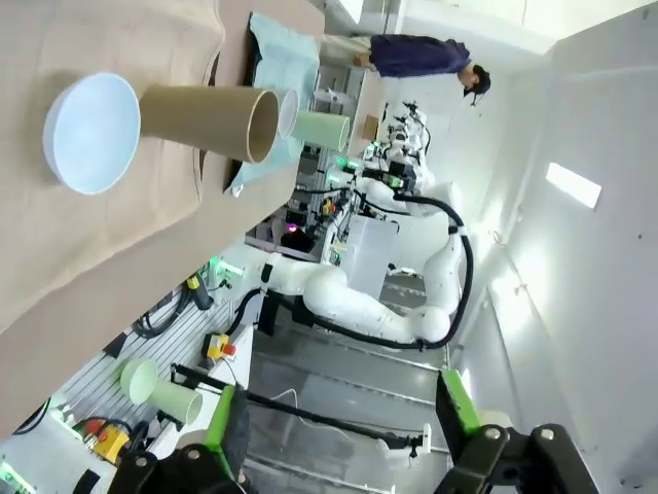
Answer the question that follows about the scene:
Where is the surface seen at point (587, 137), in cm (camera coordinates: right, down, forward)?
(236.2, -104.8, 269.3)

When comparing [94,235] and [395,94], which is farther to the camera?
[395,94]

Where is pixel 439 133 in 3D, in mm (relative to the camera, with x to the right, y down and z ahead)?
(1475, -1572, 4590)

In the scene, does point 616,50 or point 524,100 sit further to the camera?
point 524,100

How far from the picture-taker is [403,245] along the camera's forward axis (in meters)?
5.118

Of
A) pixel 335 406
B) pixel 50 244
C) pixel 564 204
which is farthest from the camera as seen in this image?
pixel 335 406

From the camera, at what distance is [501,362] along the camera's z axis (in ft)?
11.649

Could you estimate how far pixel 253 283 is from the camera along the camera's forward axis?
3.627ft

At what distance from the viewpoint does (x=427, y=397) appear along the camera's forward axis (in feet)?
13.264

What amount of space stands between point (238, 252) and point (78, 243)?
0.756 meters

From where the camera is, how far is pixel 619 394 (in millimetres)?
1760

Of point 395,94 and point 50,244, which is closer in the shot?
point 50,244

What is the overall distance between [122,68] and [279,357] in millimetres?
4191

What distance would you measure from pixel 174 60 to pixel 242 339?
113.0 centimetres

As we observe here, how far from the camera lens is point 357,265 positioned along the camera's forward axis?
9.159ft

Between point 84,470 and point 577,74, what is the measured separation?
4.352m

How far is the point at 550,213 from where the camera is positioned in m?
3.227

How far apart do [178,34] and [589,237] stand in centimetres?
317.5

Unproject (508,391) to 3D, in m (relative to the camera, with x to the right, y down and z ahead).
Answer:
(1.803, 1.379, 3.243)

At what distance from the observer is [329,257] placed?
2.803 m

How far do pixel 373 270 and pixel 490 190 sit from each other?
283.5 cm

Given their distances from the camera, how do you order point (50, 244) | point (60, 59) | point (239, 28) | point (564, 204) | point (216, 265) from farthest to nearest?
point (564, 204)
point (216, 265)
point (239, 28)
point (50, 244)
point (60, 59)

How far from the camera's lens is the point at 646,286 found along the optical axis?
5.803ft
